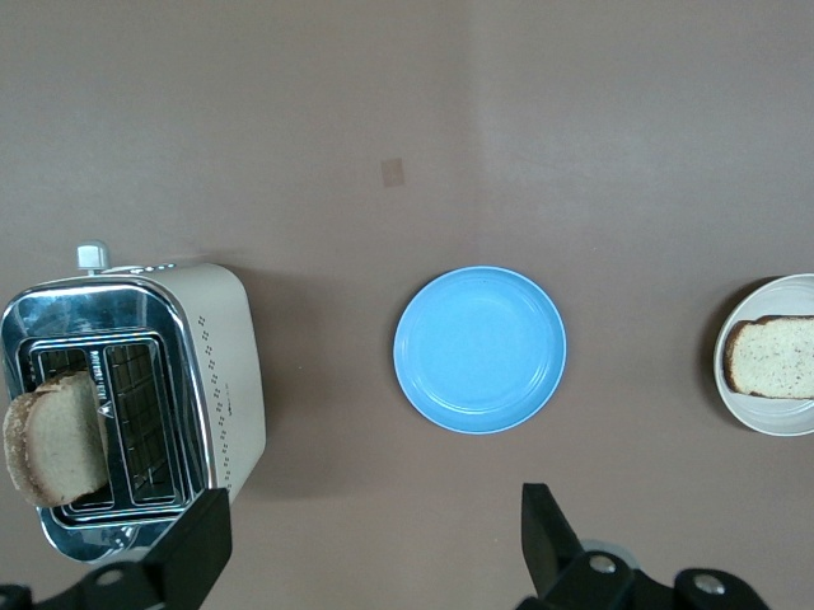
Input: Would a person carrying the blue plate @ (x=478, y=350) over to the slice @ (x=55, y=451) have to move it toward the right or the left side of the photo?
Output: left
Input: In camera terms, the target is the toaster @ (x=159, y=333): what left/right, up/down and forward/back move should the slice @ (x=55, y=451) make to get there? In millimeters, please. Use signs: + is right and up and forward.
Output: [+76, +92, +12]
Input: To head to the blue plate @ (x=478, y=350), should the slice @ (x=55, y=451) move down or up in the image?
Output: up
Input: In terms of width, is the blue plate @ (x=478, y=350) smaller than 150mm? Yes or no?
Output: no
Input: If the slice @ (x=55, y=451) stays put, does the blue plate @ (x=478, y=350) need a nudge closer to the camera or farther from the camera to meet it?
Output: closer
